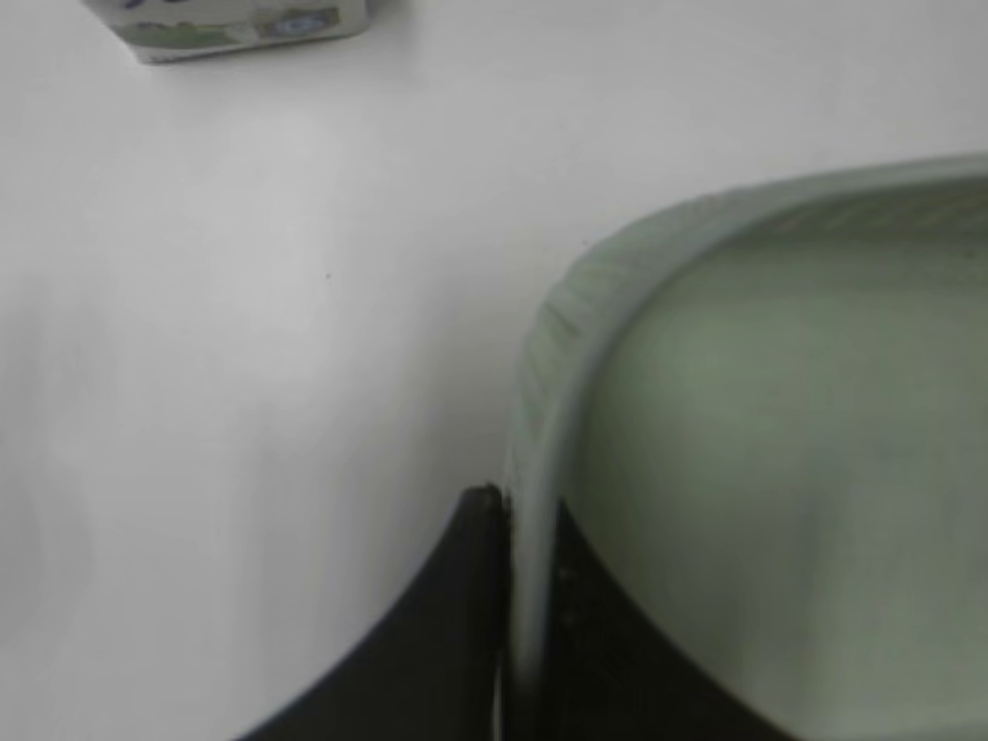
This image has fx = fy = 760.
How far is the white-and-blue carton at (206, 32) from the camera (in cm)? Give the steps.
Physical size ≈ 6.2 cm
Edge pixels: (111, 32), (360, 32)
Apparent size = 360 − 111 = 249 px
Distance from the camera = focal length × physical size ÷ apparent size = 760 × 6.2 ÷ 249 = 18.9 cm
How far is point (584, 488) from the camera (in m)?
0.169
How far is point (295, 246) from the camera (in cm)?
21.2
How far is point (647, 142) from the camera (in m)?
0.224
